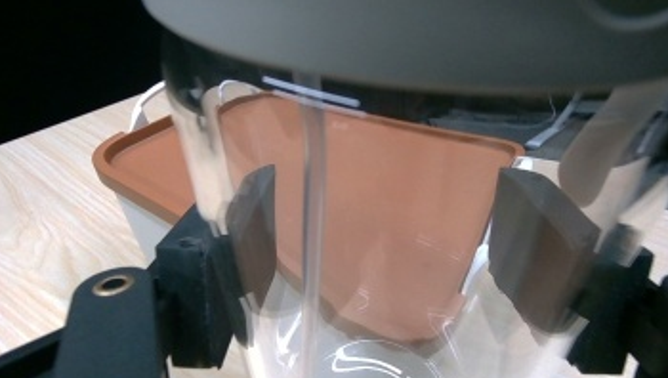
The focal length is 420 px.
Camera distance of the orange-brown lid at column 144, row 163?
27.9 centimeters
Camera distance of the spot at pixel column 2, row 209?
39.2 centimeters
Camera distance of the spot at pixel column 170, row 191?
25.5 centimeters
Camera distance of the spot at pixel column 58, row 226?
36.9 centimeters
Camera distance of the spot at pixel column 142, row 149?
29.0 centimeters
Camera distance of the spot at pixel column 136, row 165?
27.6 centimeters
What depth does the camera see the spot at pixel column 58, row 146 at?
48.7 centimeters
